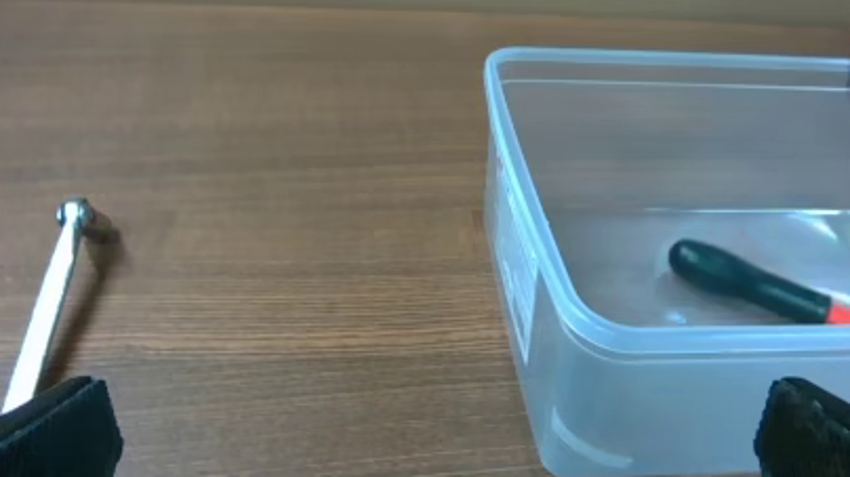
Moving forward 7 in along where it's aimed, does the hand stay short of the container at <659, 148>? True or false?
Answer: True
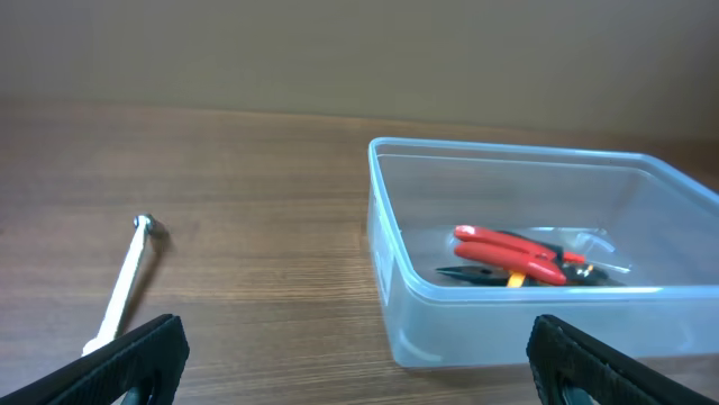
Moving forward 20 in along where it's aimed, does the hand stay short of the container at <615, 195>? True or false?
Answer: False
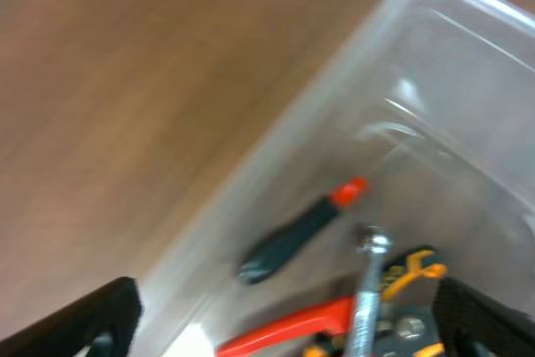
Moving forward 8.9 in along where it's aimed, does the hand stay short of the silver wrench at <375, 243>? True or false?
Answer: False
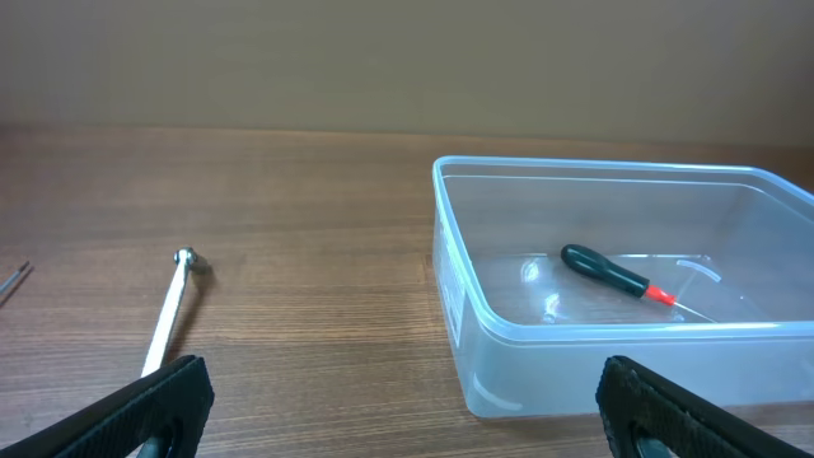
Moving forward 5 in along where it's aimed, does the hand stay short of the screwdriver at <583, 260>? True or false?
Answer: True
